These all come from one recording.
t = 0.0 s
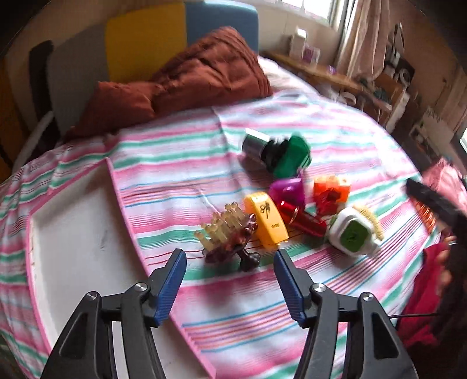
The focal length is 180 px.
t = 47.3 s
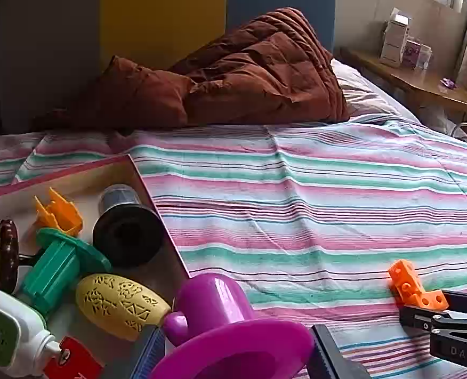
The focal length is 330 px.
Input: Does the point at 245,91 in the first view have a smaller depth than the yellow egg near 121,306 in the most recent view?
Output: No.
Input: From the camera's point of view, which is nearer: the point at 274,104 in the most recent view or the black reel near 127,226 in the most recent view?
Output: The black reel near 127,226 in the most recent view.
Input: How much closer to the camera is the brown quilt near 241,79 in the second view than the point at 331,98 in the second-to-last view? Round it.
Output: 0.29 metres.
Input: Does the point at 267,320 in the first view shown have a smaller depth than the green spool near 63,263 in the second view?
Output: Yes.
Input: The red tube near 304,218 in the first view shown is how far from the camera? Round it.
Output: About 0.20 metres.
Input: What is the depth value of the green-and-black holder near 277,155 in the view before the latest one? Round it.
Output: About 0.24 metres.
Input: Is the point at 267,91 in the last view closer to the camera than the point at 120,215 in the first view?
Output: No.
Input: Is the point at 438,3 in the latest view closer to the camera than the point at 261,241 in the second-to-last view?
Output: No.
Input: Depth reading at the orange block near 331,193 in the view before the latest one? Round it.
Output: About 0.20 metres.
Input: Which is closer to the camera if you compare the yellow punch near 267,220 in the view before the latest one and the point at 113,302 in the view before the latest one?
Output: The point at 113,302 in the view before the latest one.
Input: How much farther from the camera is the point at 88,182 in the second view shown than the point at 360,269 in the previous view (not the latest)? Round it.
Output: 0.16 metres.
